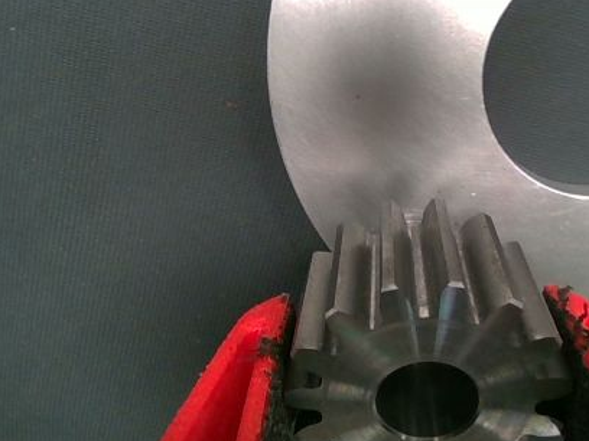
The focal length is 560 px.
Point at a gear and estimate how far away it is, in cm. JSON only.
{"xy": [426, 353], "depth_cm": 7.7}
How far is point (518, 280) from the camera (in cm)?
8.5
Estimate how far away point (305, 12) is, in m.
0.106
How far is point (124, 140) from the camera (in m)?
0.125
